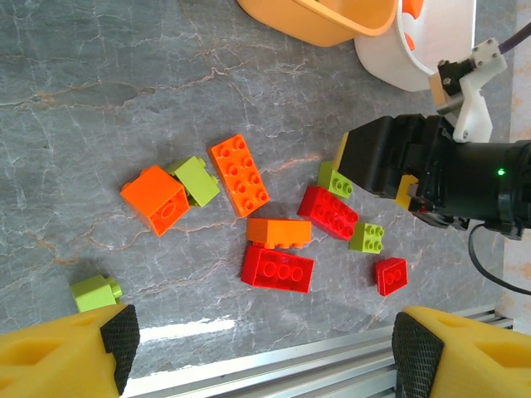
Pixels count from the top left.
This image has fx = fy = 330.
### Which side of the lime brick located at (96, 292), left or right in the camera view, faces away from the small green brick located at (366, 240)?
left

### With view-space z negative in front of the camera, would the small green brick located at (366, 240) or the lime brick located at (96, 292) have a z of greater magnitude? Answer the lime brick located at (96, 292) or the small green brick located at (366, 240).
the small green brick

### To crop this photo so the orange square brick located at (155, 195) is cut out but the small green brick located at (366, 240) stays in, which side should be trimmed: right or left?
left

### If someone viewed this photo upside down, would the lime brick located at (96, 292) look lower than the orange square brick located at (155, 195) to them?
no

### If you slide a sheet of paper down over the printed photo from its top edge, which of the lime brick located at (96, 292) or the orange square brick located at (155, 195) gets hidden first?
the orange square brick

